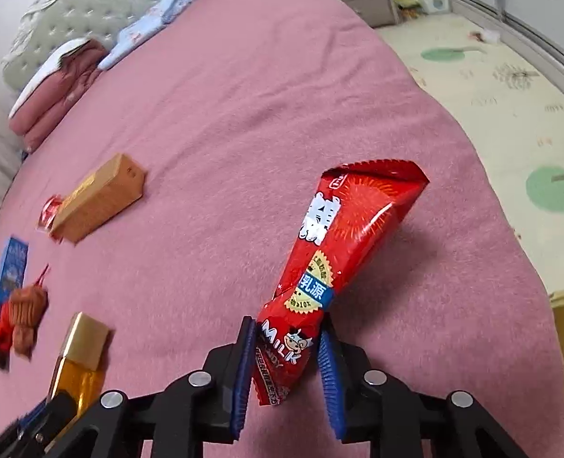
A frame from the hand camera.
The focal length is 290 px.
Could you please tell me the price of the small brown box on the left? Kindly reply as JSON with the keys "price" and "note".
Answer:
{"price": null, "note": "The price cannot be determined from the photo."}
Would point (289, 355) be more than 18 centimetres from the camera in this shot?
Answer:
nope
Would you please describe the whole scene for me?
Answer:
A black two-fingered gripper is at a red packet with the word "MILK" on it, above a bed covered with a pink sheet. Several small items lie along the left side, with folded bedding and a tufted headboard behind them. A pale floor covering with green patterns is visible on the right.
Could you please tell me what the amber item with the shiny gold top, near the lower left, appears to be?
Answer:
A bottle with a gold cap
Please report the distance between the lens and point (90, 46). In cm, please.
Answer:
116.8
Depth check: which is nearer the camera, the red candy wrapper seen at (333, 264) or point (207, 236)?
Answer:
red candy wrapper seen at (333, 264)
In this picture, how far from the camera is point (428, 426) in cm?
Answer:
5.9
